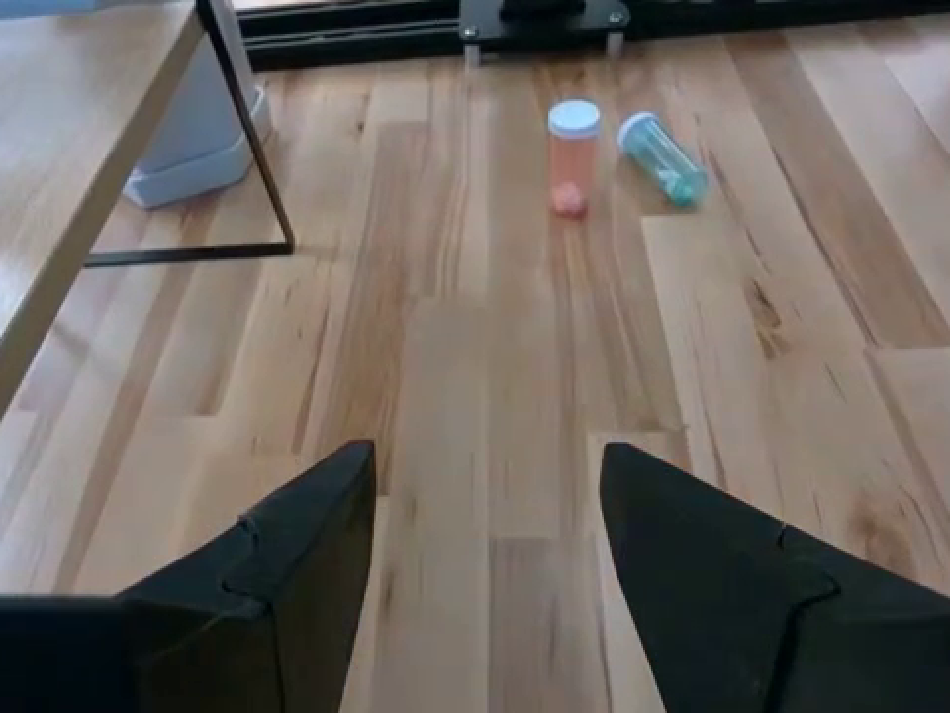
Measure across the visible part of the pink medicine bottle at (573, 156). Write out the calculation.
True span ≈ 6.6 cm
Endpoints: (573, 100), (573, 216)
Span in pixels = 216 − 100 = 116 px
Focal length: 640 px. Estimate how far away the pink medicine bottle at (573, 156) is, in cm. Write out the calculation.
Depth = focal length × true span / span in pixels = 640 × 6.6 / 116 = 36.4 cm
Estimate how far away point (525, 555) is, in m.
0.259
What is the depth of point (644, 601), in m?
0.090
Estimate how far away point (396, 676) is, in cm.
23.7
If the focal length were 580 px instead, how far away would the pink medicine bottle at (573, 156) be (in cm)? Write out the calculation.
Depth = focal length × true span / span in pixels = 580 × 6.6 / 116 = 33.0 cm
